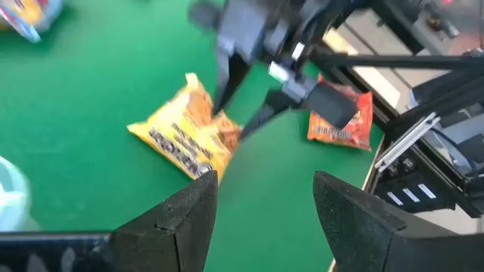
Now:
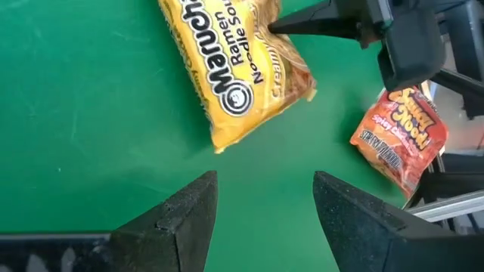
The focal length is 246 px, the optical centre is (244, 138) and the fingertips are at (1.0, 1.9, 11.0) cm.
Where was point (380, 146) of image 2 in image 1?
[328, 131]
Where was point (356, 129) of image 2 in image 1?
[308, 129]
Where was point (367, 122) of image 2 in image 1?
[313, 121]
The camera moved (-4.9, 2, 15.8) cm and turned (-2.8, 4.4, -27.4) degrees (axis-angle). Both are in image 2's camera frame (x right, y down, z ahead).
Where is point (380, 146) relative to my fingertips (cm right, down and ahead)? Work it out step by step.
Match in image 1: (328, 131)
Lens distortion: small
With the camera's turn undone = (328, 131) rotated by (2.8, -4.4, 27.4) degrees = (305, 154)
Parallax in x = 305 - 380 = -75 px
Pixels from centre = 305 - 244 = 61 px
Depth = (focal length * move right - pixels from centre * move ahead) / parallax = (246 * (-4.9) - 61 * 15.8) / (-75) = (-1205.4 - 963.8) / (-75) = -2169.2 / (-75) = 28.9 cm
Right of the camera = (x - centre x) * depth / focal length = (380 - 244) * 28.9 / 246 = 16.0 cm
Down from the camera = (y - centre y) * depth / focal length = (146 - 138) * 28.9 / 246 = 0.9 cm
From the fingertips = (right, down, depth) - fingertips = (16.0, 0.9, 28.9) - (1.0, 1.9, 11.0) = (15.0, -1.0, 17.9) cm
Is that point where the fingertips would close? no
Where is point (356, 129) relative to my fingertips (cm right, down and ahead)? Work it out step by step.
Match in image 1: (308, 129)
Lens distortion: small
With the camera's turn undone = (308, 129) rotated by (2.8, -4.4, 27.4) degrees = (289, 143)
Parallax in x = 289 - 356 = -67 px
Pixels from centre = 289 - 244 = 45 px
Depth = (focal length * move right - pixels from centre * move ahead) / parallax = (246 * (-4.9) - 45 * 15.8) / (-67) = (-1205.4 - 711) / (-67) = -1916.4 / (-67) = 28.6 cm
Right of the camera = (x - centre x) * depth / focal length = (356 - 244) * 28.6 / 246 = 13.0 cm
Down from the camera = (y - centre y) * depth / focal length = (129 - 138) * 28.6 / 246 = -1.0 cm
From the fingertips = (right, down, depth) - fingertips = (13.0, -1.0, 28.6) - (1.0, 1.9, 11.0) = (12.0, -2.9, 17.6) cm
Is that point where the fingertips would close? no
